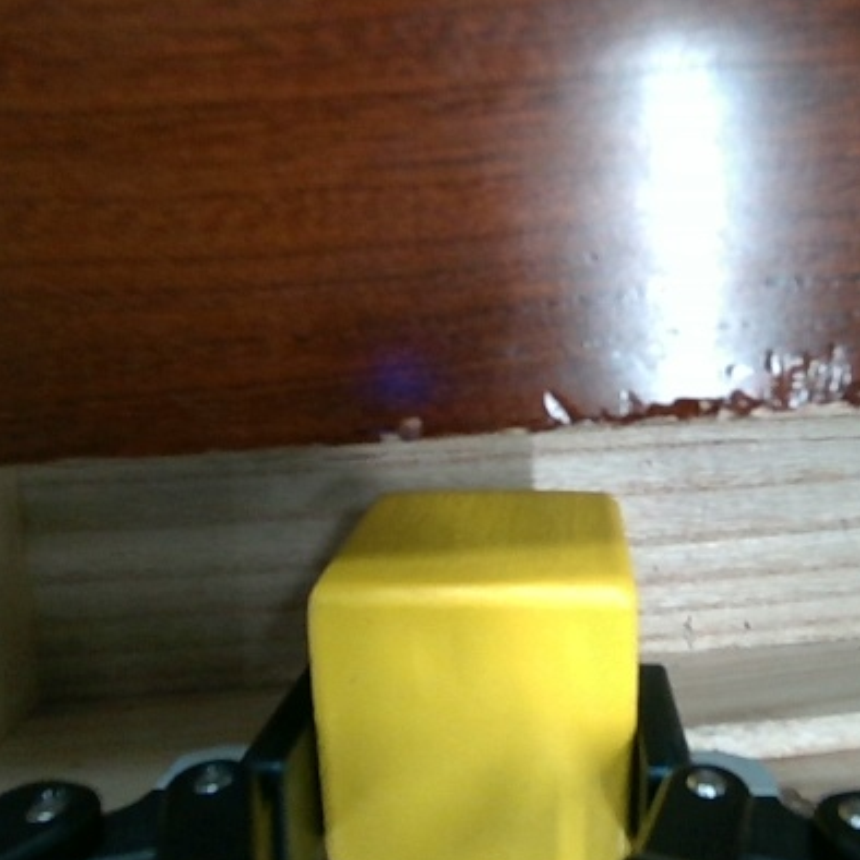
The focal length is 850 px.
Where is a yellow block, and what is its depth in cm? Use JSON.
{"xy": [470, 616], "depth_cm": 12.4}
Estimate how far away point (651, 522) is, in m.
0.21
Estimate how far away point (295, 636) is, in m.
0.21
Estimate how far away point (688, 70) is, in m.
0.12
